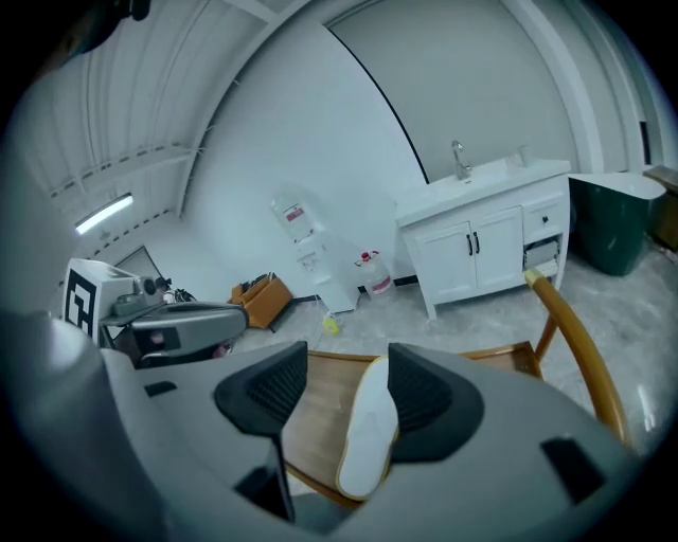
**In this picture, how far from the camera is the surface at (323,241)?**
I'd estimate 1476 mm.

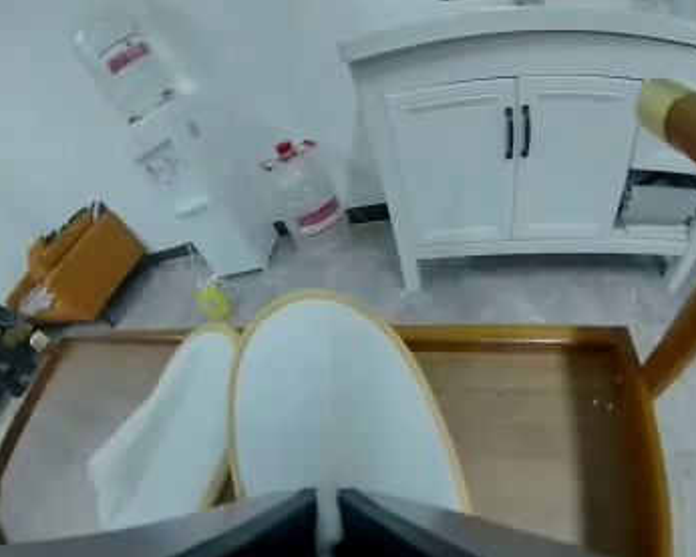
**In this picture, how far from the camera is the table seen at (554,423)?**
I'd estimate 130 mm.

